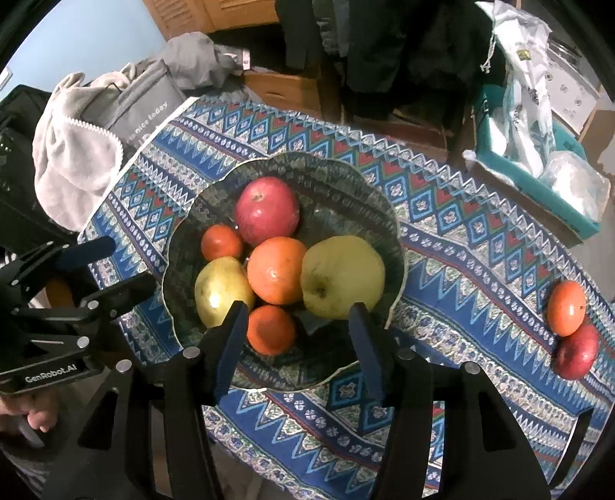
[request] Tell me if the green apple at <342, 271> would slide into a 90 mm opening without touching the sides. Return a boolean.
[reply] True
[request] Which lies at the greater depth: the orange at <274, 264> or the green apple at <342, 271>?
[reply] orange
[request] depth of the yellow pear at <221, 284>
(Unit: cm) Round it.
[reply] 20
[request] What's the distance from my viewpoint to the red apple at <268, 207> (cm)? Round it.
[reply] 23
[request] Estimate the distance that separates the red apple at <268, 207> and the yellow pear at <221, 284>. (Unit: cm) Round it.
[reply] 8
